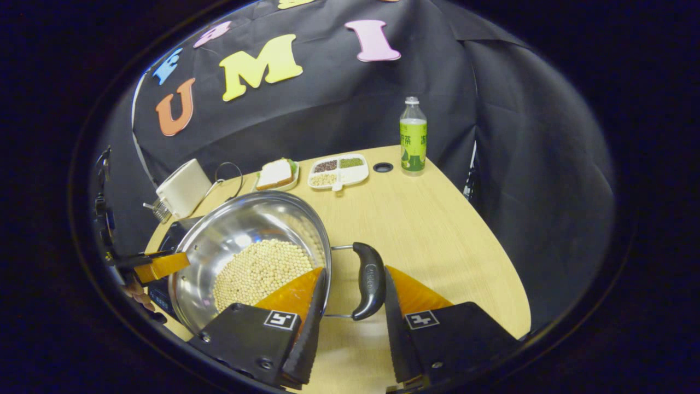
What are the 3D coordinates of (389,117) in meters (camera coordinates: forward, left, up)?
(0.623, -0.153, 0.381)

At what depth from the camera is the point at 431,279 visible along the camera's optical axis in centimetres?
20.5

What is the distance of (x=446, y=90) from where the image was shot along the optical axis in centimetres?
50.2

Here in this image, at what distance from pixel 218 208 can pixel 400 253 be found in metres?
0.305

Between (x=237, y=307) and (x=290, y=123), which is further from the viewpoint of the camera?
(x=290, y=123)

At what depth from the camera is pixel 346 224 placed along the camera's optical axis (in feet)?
1.060

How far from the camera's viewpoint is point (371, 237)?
288 millimetres

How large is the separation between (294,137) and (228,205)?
1.688 feet

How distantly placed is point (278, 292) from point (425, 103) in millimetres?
777

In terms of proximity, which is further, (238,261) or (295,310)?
(238,261)

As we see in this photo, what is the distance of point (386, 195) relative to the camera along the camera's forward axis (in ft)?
1.216

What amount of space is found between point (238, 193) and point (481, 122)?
3.240ft

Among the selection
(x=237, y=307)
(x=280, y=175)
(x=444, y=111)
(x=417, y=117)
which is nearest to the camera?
(x=237, y=307)

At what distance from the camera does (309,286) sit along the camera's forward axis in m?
0.107

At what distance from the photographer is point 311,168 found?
53.2cm

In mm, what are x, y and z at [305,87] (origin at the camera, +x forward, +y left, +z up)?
(521, 172, 486)

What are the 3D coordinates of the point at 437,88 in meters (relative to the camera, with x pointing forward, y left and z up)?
(0.507, -0.348, 0.513)

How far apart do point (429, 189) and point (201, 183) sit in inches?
31.02

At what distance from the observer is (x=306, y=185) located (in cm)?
45.9

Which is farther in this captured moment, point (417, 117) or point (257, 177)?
point (257, 177)

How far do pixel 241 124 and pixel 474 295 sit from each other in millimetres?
902

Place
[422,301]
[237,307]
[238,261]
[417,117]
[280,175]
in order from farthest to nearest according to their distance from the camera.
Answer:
[280,175] > [417,117] > [238,261] > [422,301] > [237,307]

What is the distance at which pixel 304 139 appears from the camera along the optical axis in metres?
0.661
